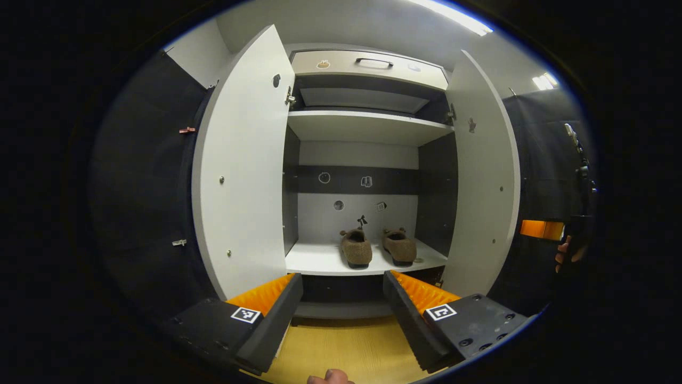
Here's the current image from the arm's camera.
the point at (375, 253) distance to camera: 513 millimeters.
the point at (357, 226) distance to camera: 674 millimeters.
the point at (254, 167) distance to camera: 242 millimeters.
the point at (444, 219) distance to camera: 469 millimeters.
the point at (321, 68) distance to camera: 360 millimeters.
